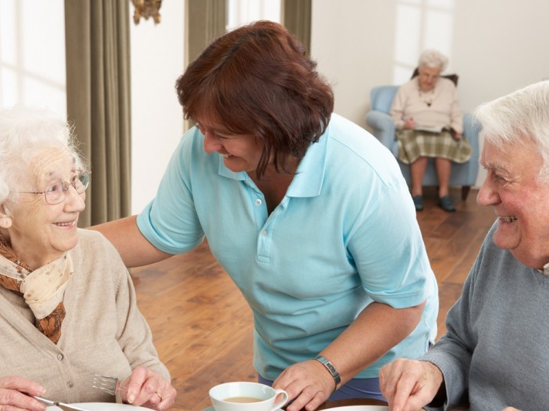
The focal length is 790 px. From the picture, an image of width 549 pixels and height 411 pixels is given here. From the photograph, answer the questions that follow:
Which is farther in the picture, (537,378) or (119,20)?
(119,20)

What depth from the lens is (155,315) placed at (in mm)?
4091

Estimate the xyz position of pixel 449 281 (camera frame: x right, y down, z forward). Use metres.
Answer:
(1.08, 0.47, 4.88)

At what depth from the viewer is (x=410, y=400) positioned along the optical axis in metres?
1.40

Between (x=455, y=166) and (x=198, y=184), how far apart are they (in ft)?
19.5

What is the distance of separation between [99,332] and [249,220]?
1.29 ft

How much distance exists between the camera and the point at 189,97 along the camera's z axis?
1.52 metres

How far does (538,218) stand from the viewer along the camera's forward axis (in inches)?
53.4

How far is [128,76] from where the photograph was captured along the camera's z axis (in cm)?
467

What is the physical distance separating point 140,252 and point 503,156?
0.93 m

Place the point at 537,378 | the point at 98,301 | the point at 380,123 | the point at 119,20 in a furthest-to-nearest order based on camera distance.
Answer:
the point at 380,123
the point at 119,20
the point at 98,301
the point at 537,378

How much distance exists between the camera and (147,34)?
514 centimetres

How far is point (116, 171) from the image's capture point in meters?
4.56

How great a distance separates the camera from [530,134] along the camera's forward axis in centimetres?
132

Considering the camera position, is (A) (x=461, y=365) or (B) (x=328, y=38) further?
(B) (x=328, y=38)

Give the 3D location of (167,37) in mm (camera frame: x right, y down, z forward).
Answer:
(-732, -1156, 5423)

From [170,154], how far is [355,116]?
11.3 ft

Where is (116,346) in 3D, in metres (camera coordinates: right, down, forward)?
(-0.33, 0.29, 1.65)

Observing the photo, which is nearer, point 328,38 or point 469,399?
point 469,399

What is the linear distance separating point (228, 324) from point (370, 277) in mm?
2438

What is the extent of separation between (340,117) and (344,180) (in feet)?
0.62

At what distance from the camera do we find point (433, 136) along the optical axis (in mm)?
7295

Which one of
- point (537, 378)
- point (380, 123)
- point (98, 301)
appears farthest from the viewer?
point (380, 123)
